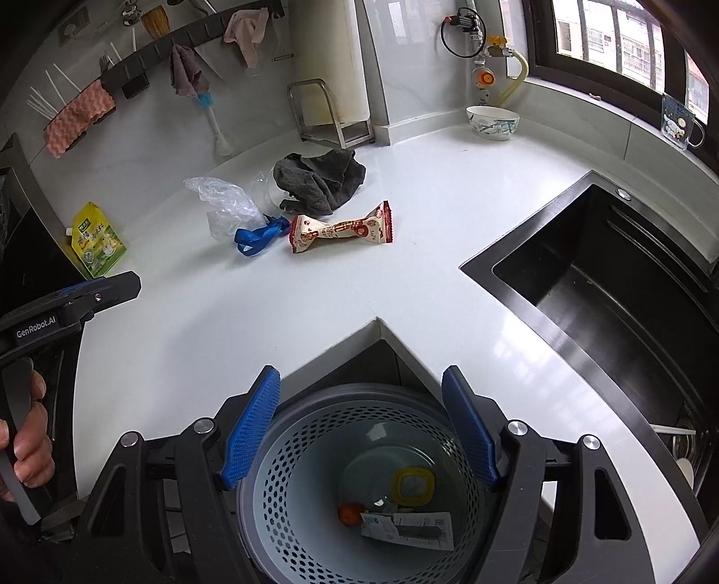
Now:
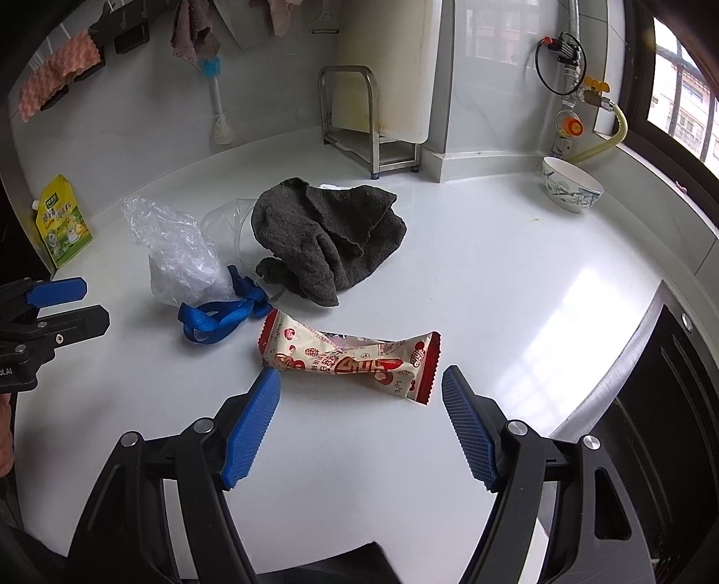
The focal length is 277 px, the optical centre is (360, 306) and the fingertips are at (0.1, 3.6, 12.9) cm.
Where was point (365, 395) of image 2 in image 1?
[355, 249]
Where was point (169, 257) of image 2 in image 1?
[227, 203]
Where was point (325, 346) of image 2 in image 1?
[327, 225]
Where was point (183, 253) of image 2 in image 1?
[235, 200]
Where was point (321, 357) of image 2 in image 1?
[327, 228]
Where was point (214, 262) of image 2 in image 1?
[253, 205]
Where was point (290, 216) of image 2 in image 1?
[295, 170]
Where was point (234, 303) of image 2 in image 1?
[268, 226]
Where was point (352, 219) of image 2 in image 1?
[331, 169]
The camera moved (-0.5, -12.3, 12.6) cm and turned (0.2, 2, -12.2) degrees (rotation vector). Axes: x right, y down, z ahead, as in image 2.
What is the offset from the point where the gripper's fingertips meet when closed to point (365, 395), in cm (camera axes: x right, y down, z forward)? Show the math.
Match in image 1: (355, 249)
Lens distortion: small
Corrected for the turn = (355, 249) rotated by (-0.2, -2, 12.2) degrees = (357, 249)
Shift in y = 249 - 395 = -146 px
Pixels from centre = 249 - 306 = -57 px
Depth = (focal length · move down - pixels from centre · move ahead) / shift = (277 · (-12.3) - (-57) · 12.6) / (-146) = (-3407.1 - (-718.2)) / (-146) = -2688.9 / (-146) = 18.4 cm
Right of the camera ≈ 0.3 cm
Down from the camera ≈ 6.2 cm
Offset = (right, down, depth) - fingertips = (0.3, 6.2, 18.4) - (0.1, 3.6, 12.9) = (0.2, 2.6, 5.5) cm
Would closing now pinch that exact spot? no
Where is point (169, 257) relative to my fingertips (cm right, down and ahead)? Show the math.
Match in image 1: (227, 203)
Lens distortion: too large to triangulate
Depth by eye ≈ 16.8 cm
Right of the camera ≈ -14.3 cm
Down from the camera ≈ -3.7 cm
Offset = (right, down, depth) - fingertips = (-14.3, -3.7, 16.8) - (0.1, 3.6, 12.9) = (-14.4, -7.3, 3.9) cm
Would closing now pinch that exact spot? no
